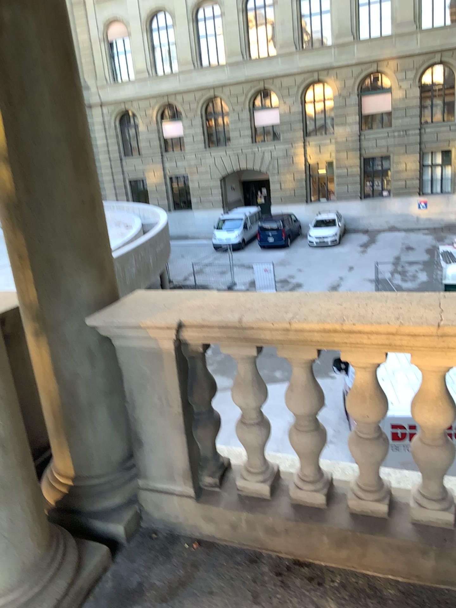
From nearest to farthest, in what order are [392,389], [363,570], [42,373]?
[392,389], [363,570], [42,373]

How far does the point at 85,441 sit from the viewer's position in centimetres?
220

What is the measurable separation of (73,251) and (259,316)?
0.79 m

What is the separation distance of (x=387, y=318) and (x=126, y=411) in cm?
119

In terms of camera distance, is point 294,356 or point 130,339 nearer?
point 294,356

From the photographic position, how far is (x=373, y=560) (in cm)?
186

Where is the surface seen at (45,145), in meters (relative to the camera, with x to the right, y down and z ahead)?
(-0.67, -0.56, 1.87)

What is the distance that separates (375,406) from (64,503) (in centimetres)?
141

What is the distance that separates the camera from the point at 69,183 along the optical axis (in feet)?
6.36

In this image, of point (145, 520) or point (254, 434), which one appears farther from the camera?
point (145, 520)

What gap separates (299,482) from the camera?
6.53 ft

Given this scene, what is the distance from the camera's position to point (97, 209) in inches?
81.8

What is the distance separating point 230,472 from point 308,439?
0.44 meters

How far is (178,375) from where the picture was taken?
6.50ft

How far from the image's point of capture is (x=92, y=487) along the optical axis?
2.23m

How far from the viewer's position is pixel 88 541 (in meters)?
2.06

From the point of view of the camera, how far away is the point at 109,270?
7.06 ft

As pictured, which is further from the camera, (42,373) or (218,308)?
(42,373)

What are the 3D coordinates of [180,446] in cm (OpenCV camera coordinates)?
(-19, 61, 207)

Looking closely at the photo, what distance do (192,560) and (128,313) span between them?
3.36 feet

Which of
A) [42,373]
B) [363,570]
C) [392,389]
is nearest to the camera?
[392,389]

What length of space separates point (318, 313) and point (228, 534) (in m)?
1.04

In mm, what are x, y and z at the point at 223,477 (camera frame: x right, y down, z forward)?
(-16, 766, 2146)
